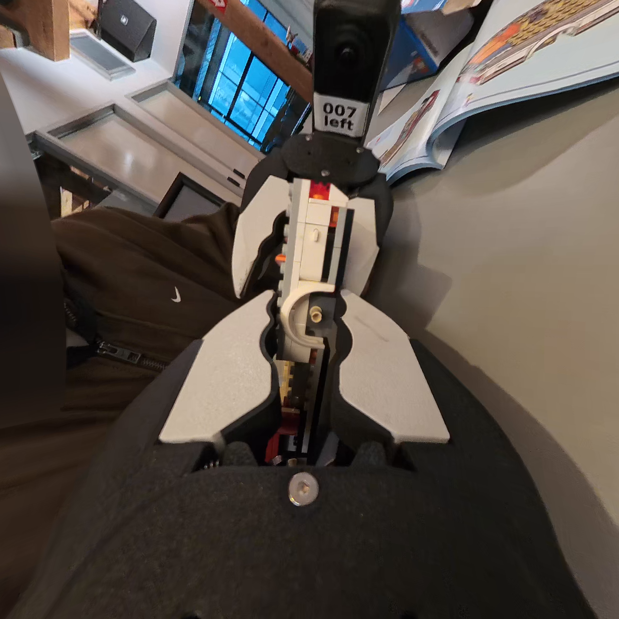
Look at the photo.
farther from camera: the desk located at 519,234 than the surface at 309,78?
No
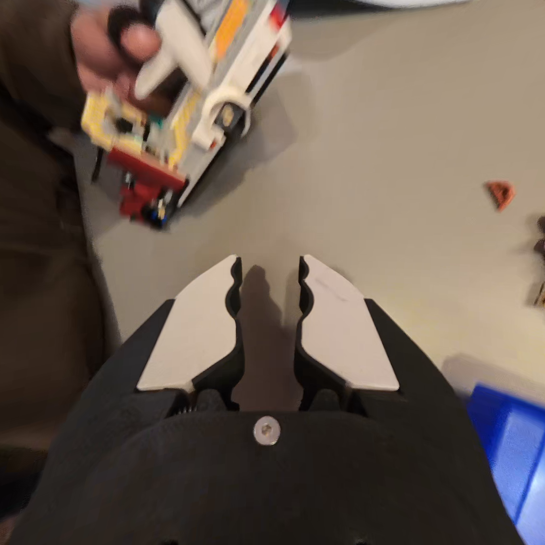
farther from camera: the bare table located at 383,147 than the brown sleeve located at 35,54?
No
